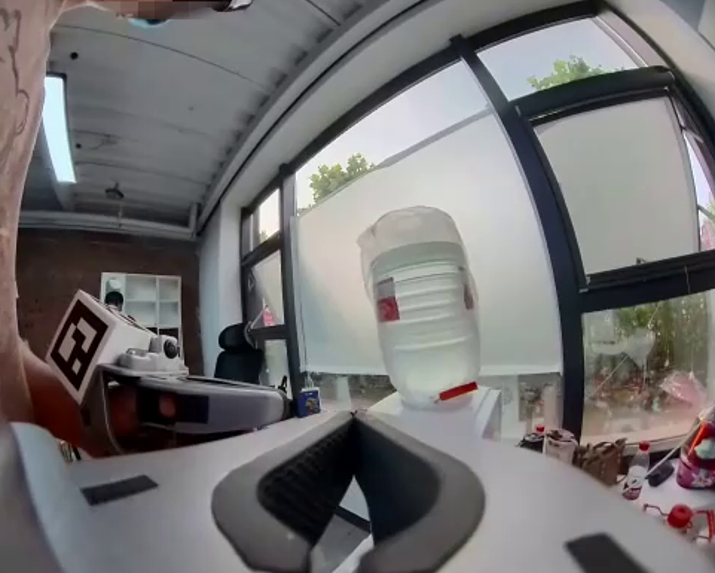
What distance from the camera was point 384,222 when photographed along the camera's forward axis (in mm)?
527

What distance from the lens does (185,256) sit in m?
2.749

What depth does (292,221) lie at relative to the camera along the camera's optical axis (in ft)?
5.991

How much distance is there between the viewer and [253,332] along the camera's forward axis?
2.114 m

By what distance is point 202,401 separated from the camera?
0.388 feet

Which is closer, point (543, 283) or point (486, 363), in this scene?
point (543, 283)

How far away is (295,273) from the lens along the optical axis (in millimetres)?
1760

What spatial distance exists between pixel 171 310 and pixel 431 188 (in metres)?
3.107

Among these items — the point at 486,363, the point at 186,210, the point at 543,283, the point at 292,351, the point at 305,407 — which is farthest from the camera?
the point at 186,210

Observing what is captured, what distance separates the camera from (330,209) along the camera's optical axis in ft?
5.128

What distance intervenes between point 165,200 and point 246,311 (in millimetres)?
1888

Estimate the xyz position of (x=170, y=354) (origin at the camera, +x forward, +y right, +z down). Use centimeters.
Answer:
(16.4, -17.1, 6.0)

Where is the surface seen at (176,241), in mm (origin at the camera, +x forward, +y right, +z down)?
(2682, -2569, -677)

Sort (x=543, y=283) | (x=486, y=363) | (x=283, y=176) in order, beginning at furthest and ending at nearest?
1. (x=283, y=176)
2. (x=486, y=363)
3. (x=543, y=283)

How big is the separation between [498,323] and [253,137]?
216.1cm

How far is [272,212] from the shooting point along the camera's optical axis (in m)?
2.161

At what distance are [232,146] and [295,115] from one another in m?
0.913

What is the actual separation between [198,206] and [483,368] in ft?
11.747

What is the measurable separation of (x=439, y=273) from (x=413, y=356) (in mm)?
188

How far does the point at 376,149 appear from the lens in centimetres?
132.7

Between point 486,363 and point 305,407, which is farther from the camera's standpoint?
point 305,407

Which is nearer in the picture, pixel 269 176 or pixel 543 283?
pixel 543 283

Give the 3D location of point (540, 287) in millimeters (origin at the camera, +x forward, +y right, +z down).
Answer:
(753, 721, -5)
